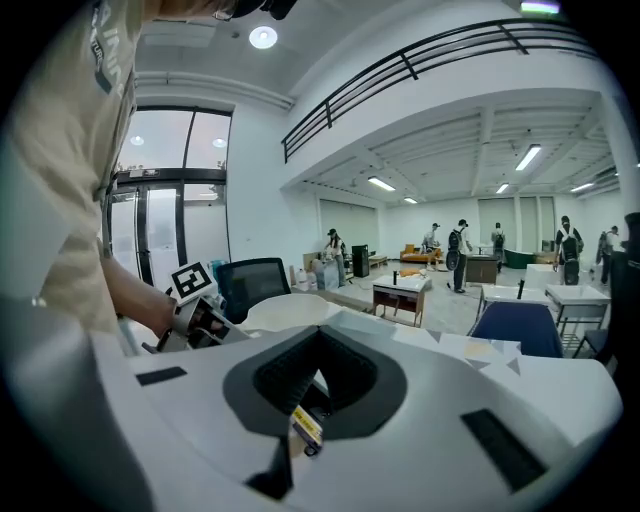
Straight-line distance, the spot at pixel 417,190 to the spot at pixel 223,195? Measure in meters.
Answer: About 5.58 meters.
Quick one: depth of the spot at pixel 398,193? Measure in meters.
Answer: About 4.80 meters.
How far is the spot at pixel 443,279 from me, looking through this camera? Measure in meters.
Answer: About 3.39 meters.
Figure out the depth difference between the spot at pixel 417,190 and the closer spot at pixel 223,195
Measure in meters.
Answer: About 1.53 meters.
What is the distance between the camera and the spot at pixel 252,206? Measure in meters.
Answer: About 3.00 meters.
